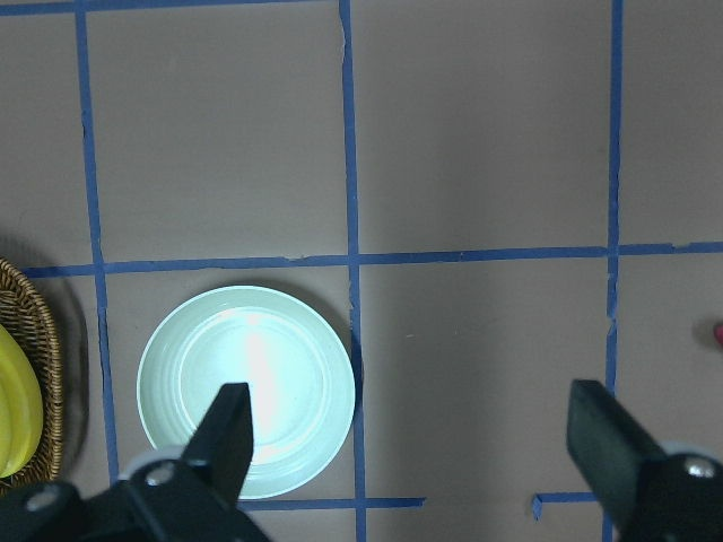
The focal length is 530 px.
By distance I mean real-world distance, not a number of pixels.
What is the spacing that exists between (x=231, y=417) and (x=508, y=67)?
425 millimetres

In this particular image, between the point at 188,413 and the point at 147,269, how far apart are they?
0.459 feet

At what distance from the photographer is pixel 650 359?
0.49 meters

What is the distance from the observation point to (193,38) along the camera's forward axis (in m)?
0.46

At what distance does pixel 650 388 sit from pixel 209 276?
0.42 m

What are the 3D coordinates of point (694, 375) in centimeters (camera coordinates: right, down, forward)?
(30.5, 10.1, 49.6)

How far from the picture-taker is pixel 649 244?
1.574ft

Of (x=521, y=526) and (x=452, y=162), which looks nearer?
(x=452, y=162)

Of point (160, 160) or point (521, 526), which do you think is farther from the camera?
point (521, 526)

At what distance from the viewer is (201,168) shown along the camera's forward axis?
475 mm

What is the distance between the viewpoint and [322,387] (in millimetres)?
488

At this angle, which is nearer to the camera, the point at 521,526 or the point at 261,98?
the point at 261,98

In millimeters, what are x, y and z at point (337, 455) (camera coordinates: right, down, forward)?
(-32, 178, 504)

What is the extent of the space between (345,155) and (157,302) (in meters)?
0.22

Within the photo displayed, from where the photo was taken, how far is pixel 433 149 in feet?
1.54

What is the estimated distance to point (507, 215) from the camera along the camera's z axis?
0.48m

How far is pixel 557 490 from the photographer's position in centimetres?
50.9

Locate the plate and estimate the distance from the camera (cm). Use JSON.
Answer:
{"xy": [296, 390], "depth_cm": 49.1}
